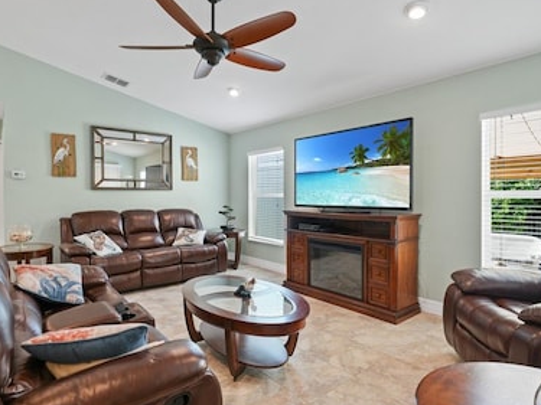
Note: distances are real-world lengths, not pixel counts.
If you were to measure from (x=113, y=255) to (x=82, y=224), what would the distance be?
2.48 ft

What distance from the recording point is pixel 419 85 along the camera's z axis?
3.52 meters

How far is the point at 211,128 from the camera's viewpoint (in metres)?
5.88

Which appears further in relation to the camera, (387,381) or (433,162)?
(433,162)

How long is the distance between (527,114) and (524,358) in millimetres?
2165

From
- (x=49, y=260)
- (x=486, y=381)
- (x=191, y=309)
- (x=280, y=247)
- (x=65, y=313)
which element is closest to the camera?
(x=486, y=381)

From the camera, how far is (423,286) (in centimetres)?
356

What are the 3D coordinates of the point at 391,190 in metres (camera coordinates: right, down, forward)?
(1.27, -0.13, 3.51)

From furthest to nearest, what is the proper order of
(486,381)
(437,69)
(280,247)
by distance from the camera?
(280,247) > (437,69) > (486,381)

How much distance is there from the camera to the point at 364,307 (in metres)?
3.42

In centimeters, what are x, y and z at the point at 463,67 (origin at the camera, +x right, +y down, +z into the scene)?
(180, -128, 312)

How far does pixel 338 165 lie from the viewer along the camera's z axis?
3985 mm

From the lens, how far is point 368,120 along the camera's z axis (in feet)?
13.0

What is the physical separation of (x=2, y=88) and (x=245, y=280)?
391cm

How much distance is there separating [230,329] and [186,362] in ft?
2.93

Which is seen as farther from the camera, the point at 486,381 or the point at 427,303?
the point at 427,303

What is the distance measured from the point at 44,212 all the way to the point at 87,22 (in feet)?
8.46

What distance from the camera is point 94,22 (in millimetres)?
3042

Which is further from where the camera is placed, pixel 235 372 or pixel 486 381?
pixel 235 372

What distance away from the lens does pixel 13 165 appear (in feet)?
13.1

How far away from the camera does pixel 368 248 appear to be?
3441mm

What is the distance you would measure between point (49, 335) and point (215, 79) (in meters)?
3.41

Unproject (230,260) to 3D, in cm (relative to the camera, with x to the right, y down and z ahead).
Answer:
(-73, 100, 568)
